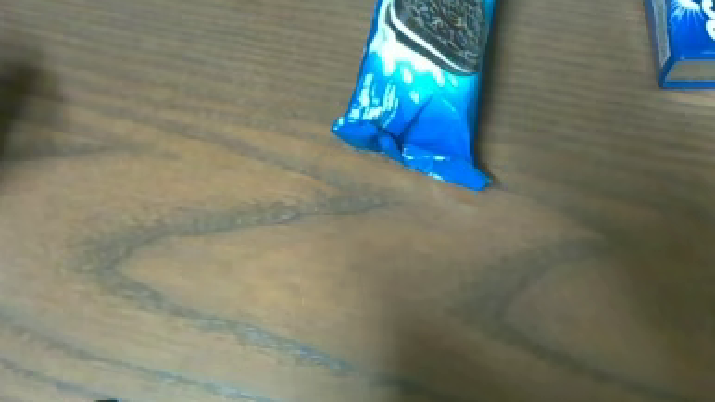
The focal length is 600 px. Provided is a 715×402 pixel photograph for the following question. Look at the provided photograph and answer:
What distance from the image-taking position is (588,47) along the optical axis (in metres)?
0.25

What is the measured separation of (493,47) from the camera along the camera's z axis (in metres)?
0.25

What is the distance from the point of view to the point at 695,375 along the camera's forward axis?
0.617ft

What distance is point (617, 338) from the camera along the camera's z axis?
196 millimetres

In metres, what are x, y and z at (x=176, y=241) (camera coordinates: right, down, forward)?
(-0.065, 0.015, 0.227)

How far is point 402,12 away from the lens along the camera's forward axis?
8.23 inches

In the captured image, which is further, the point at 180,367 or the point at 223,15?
the point at 223,15

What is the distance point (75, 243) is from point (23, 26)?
0.11 metres

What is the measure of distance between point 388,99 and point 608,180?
9.2 cm

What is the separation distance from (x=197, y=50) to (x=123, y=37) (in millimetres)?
34

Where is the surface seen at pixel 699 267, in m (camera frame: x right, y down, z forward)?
(0.122, 0.024, 0.203)

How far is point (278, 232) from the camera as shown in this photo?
22.5 centimetres

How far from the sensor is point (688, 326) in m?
0.20

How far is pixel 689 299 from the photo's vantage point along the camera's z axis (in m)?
0.20

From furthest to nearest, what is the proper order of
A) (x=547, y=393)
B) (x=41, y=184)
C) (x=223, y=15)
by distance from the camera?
(x=223, y=15)
(x=41, y=184)
(x=547, y=393)

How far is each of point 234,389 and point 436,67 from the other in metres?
0.13

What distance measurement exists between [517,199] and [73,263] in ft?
0.54

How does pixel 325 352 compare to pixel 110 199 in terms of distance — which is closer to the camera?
pixel 325 352

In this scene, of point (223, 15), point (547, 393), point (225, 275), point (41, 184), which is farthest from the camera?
point (223, 15)

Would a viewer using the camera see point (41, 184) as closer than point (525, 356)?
No

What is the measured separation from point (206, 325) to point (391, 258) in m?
0.07

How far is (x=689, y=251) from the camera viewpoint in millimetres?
206

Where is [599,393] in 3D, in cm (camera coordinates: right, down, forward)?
(8.0, 6.4, 18.9)
